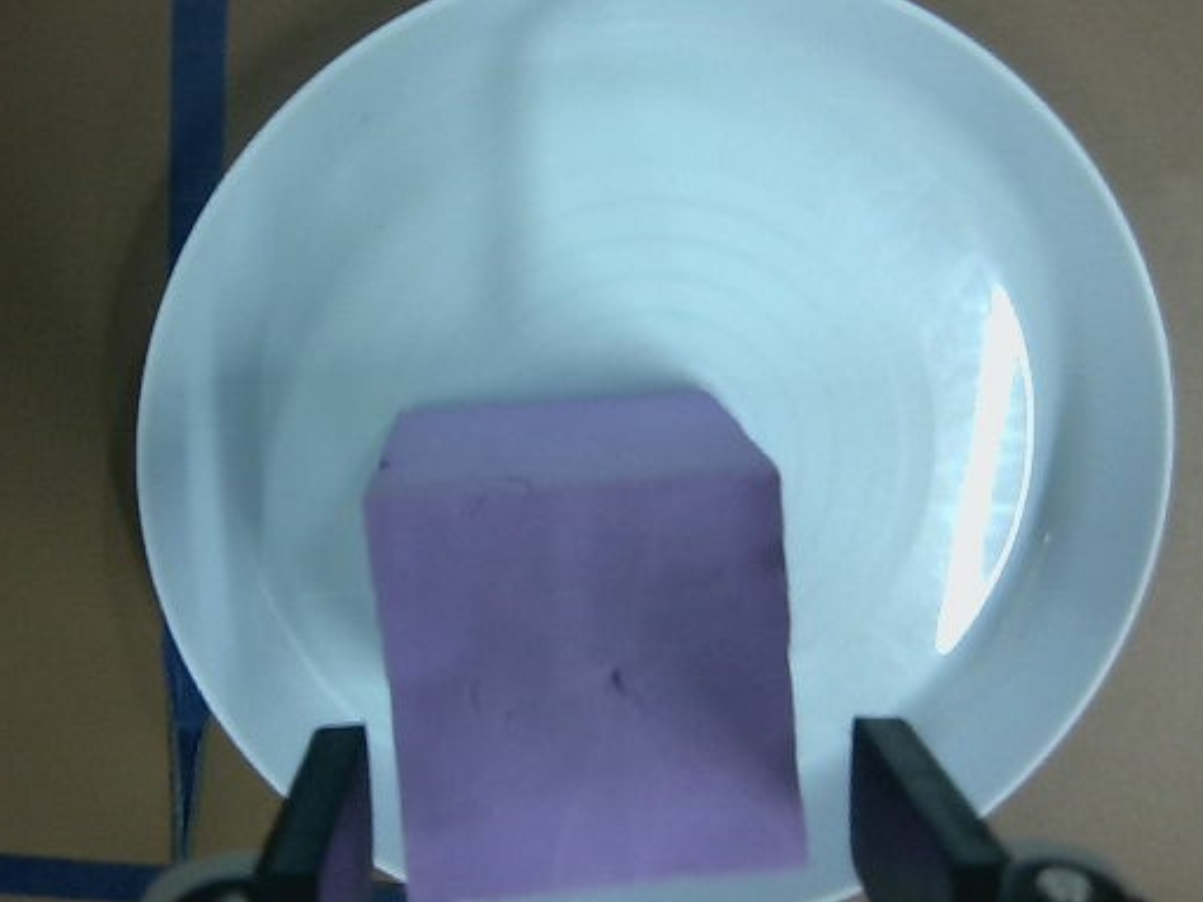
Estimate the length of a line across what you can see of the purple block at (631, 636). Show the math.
Physical size ≈ 6.0 cm
Opposite edges: (386, 663), (787, 619)
Size in the image = √((787 − 386)² + (663 − 619)²) = 403 px
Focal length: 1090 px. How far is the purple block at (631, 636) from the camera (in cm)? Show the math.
Distance = focal length × physical size ÷ size in the image = 1090 × 6.0 ÷ 403 = 16.2 cm
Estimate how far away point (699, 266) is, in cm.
21.3
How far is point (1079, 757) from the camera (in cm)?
24.2
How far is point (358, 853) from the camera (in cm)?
13.9
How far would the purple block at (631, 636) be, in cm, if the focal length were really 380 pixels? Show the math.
Distance = focal length × physical size ÷ size in the image = 380 × 6.0 ÷ 403 = 5.7 cm
